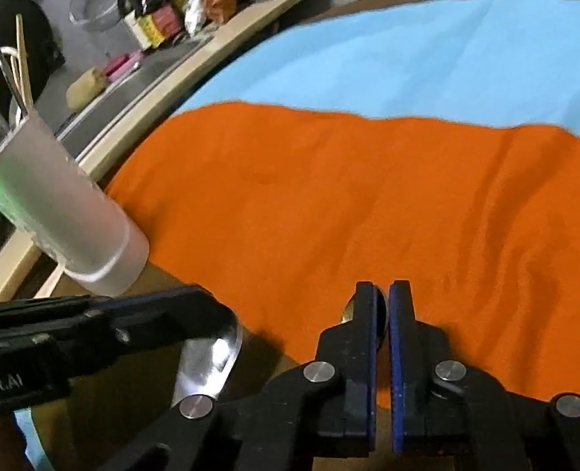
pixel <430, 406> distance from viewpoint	7 cm.
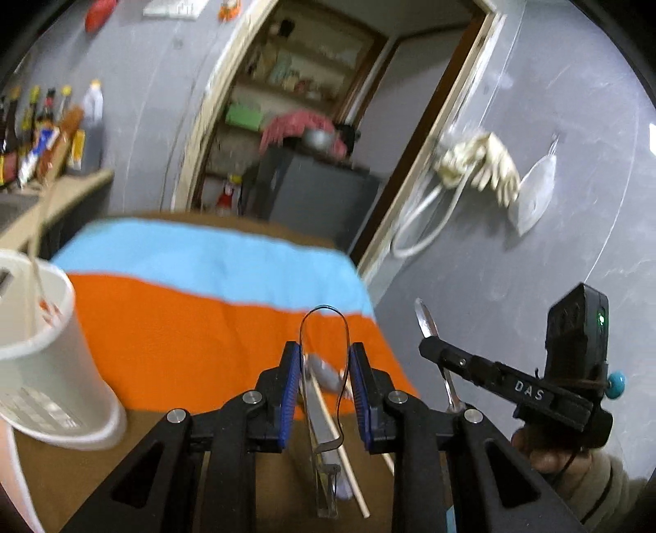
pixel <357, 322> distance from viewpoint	38 cm.
